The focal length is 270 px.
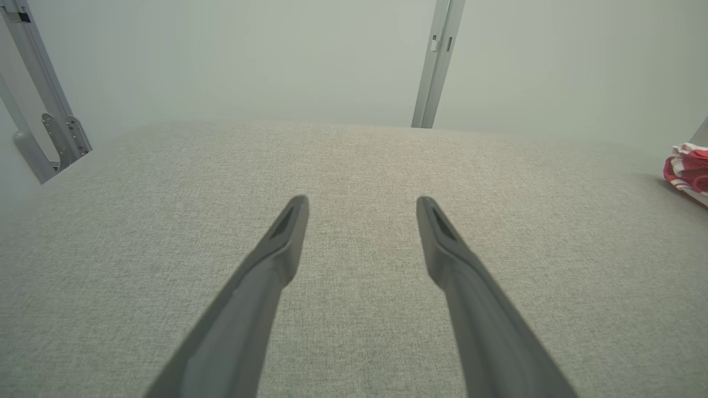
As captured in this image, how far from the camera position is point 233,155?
33.3cm

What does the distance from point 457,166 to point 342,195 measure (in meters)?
0.170

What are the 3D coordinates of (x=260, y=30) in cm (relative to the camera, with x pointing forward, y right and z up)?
(61.9, -22.2, 37.6)

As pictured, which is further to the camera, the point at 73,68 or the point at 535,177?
the point at 73,68

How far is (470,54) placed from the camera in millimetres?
696

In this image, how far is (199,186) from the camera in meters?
0.279

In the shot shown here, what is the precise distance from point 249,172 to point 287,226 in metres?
0.238

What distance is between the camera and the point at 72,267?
192mm

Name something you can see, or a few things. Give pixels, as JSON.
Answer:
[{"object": "garment", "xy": [686, 168]}]

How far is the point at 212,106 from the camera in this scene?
704 mm

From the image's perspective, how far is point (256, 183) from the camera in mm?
288

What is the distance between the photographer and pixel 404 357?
17.2 centimetres

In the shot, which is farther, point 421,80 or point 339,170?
point 421,80

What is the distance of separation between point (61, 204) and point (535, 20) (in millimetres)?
944

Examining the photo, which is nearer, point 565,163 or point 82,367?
point 82,367

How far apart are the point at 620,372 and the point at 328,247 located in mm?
225

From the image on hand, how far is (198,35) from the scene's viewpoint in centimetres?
60.4

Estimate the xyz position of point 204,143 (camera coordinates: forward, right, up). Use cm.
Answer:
(35.3, -19.9, 6.3)
